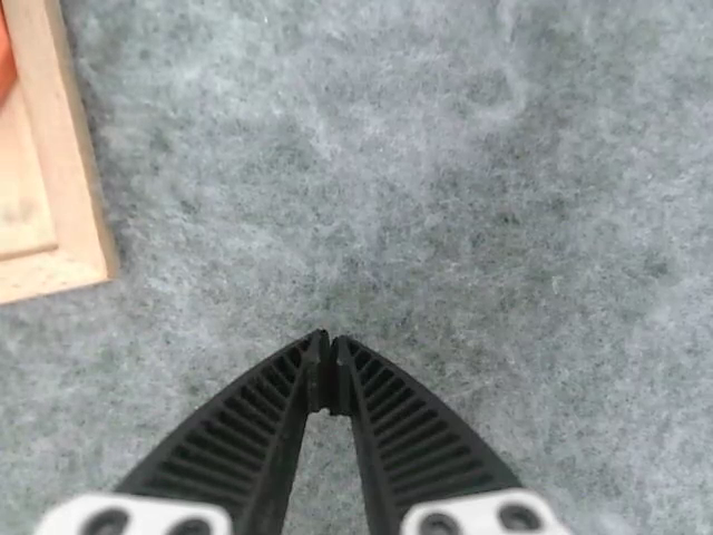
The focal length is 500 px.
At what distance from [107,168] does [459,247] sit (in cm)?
9.5

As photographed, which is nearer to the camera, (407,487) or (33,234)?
(407,487)

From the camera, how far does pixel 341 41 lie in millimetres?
136

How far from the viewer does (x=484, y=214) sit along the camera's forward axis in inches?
5.55

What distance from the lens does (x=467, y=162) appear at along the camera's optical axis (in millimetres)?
140

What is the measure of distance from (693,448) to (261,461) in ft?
0.434

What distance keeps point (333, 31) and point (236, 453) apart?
0.355ft

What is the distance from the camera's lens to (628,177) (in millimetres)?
146

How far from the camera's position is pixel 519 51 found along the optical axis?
142 mm

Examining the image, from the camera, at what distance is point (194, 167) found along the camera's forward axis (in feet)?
0.434

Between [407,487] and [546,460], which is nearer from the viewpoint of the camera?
[407,487]

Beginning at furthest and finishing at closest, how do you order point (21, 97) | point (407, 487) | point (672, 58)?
point (672, 58)
point (21, 97)
point (407, 487)

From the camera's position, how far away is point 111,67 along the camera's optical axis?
0.130 m

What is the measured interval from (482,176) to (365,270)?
0.138 feet

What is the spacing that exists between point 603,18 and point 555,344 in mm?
95

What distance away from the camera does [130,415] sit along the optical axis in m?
0.131

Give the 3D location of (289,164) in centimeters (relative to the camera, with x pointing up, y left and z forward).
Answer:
(2.8, 2.1, 13.5)

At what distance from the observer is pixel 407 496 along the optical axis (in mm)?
80

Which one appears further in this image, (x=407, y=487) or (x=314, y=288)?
(x=314, y=288)

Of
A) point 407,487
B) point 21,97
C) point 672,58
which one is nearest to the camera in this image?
point 407,487

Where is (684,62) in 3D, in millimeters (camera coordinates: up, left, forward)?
(61, -94, 148)

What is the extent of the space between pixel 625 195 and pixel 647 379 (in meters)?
0.054

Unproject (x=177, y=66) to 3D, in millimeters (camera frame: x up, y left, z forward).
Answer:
(53, 50, 132)
